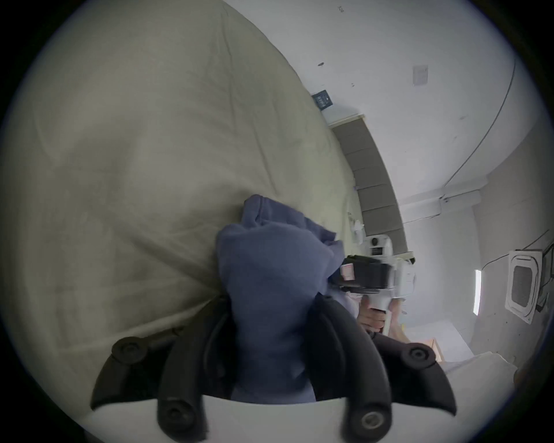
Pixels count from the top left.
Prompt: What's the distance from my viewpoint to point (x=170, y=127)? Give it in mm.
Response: 73 mm

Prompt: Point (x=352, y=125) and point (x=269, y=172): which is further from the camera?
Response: point (x=352, y=125)

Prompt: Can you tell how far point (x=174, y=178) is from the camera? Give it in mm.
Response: 75 mm

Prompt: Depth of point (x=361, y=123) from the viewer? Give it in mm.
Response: 1073 mm

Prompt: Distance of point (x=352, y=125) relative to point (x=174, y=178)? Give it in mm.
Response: 1463 mm

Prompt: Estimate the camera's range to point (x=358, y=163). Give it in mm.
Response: 1058 mm

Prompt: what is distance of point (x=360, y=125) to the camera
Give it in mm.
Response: 1079 mm

